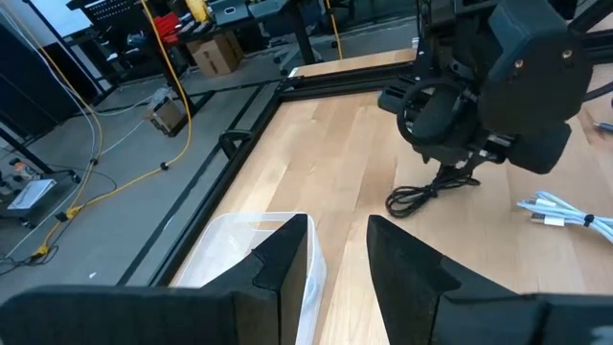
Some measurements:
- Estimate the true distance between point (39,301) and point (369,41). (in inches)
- Roughly 133.2 inches in a straight line.
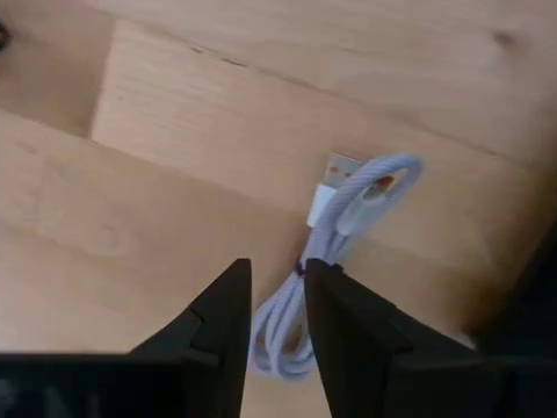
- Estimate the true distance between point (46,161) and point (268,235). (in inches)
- Roughly 3.5 inches in a straight line.
